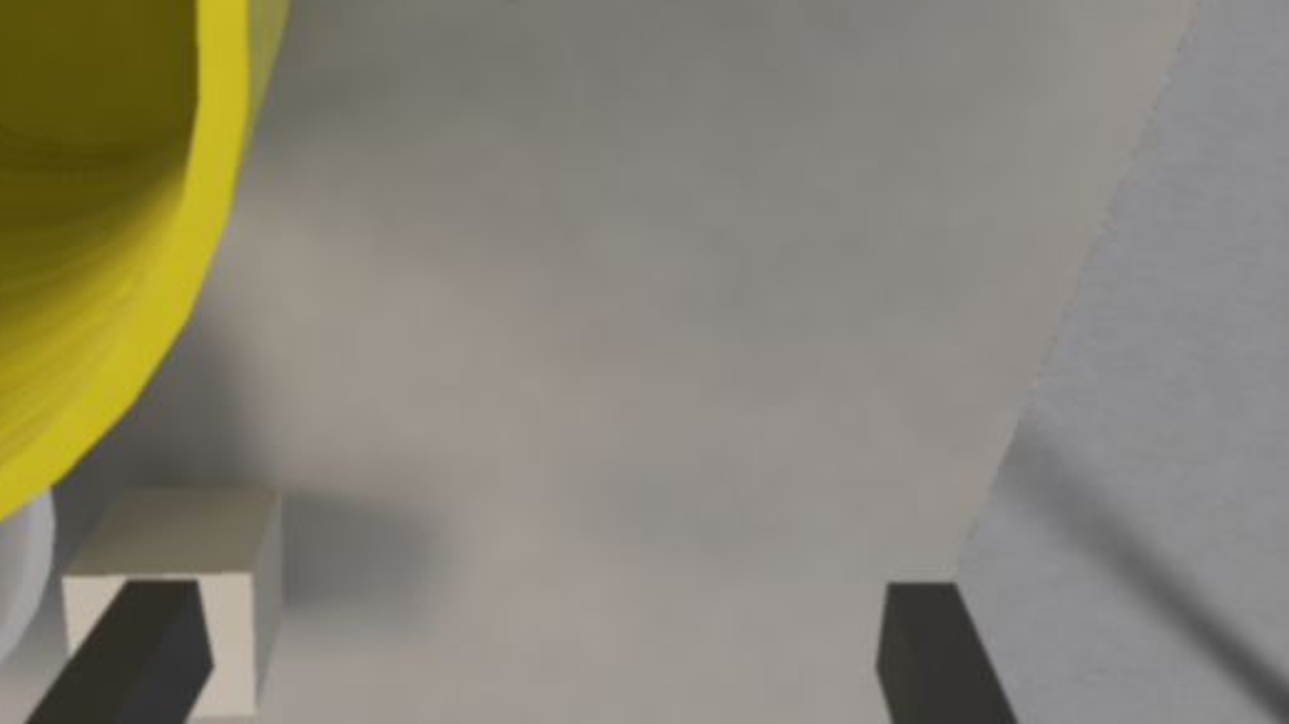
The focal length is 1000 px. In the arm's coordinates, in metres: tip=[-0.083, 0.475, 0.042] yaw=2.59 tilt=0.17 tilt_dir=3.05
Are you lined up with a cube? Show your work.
Cube: at (205, 548)
Where the gripper would land: (522, 409)
Error right in the image ~ -0.055 m
Error up in the image ~ -0.012 m
Image right, in the arm's axes = (cos(yaw), sin(yaw)) = (cos(2.59), sin(2.59)) = (-0.852, 0.524)
Image up, in the arm's axes = (-sin(yaw), cos(yaw)) = (-0.524, -0.852)
Move = error right * image right + error up * image up = -0.055 * (-0.852, 0.524) + (-0.012) * (-0.524, -0.852) = (0.053, -0.019) m
New position = tip + move = (-0.083, 0.475) + (0.053, -0.019) = (-0.030, 0.456) m
Distance to move = sqrt(0.053**2 + (-0.019)**2) = 0.056 m
Lined up (within 0.02 m)? 0.056 >= 0.02, so no
